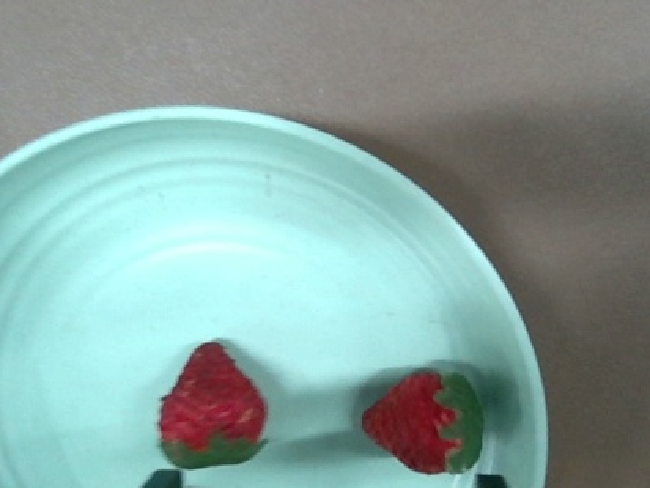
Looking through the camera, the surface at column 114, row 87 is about 19.0 centimeters away.
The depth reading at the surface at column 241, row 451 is 17.8 centimeters.
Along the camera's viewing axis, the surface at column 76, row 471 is 20.8 centimeters out.
